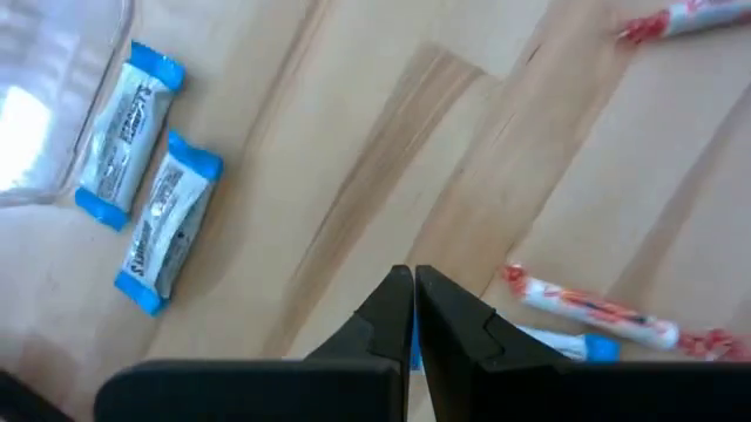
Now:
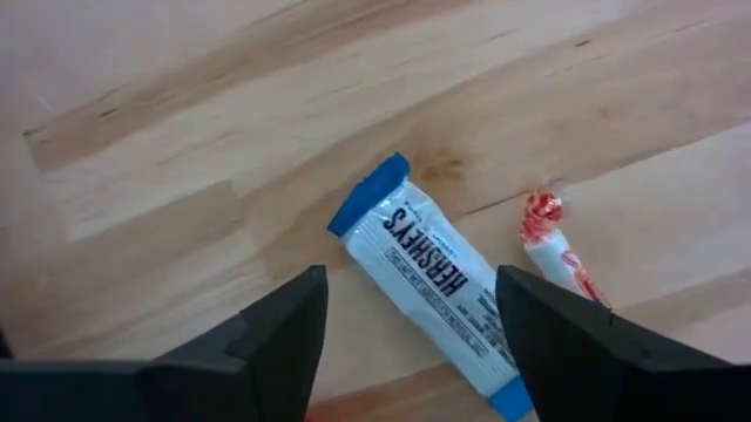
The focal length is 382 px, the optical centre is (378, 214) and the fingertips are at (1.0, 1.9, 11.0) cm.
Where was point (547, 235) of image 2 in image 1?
[527, 288]
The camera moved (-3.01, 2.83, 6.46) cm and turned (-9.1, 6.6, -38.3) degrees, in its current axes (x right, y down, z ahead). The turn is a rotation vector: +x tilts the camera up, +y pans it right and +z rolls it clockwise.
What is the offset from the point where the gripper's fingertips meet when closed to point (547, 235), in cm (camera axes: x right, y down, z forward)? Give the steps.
Match in image 1: (527, 288)
Lens distortion: small
Corrected for the turn = (527, 288) rotated by (9.1, -6.6, 38.3) degrees = (424, 287)
Parallax in x = 424 − 547 = -123 px
Pixels from centre = 424 − 378 = 46 px
Depth = (focal length × move right − pixels from centre × move ahead) / parallax = (382 × (-3.01) − 46 × 6.46) / (-123) = (-1149.82 − 297.16) / (-123) = -1446.98 / (-123) = 11.8 cm
Right of the camera = (x − centre x) × depth / focal length = (547 − 378) × 11.8 / 382 = 5.2 cm
Down from the camera = (y − centre y) × depth / focal length = (235 − 214) × 11.8 / 382 = 0.6 cm
Offset = (right, down, depth) − fingertips = (5.2, 0.6, 11.8) − (1.0, 1.9, 11.0) = (4.2, -1.3, 0.8) cm
Is that point where the fingertips would close? maybe
